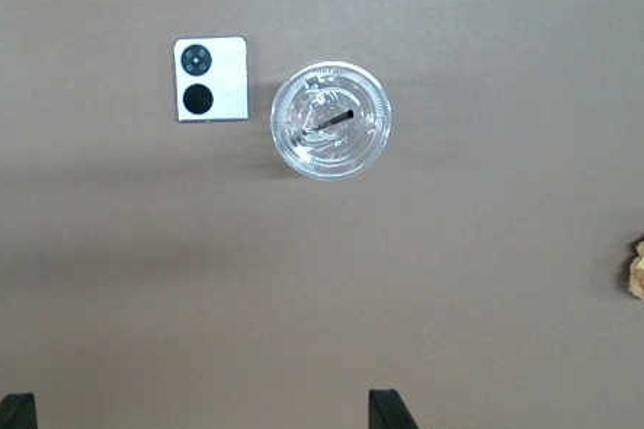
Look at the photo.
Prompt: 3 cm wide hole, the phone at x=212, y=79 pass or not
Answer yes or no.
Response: no

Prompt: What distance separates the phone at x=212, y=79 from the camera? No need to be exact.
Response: 0.59 m

